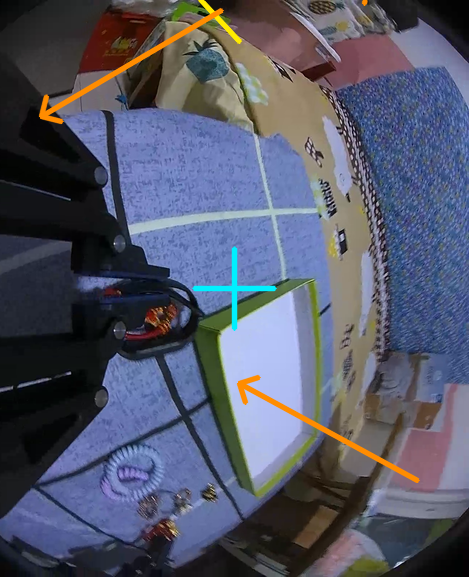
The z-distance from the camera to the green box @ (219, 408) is 17.7 cm.
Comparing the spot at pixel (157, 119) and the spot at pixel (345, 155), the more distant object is the spot at pixel (345, 155).
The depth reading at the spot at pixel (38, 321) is 10.1 cm.
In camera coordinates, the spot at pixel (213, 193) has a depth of 18.7 cm.
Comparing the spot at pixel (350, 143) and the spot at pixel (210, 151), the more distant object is the spot at pixel (350, 143).
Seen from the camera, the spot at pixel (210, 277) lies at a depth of 18.8 cm.
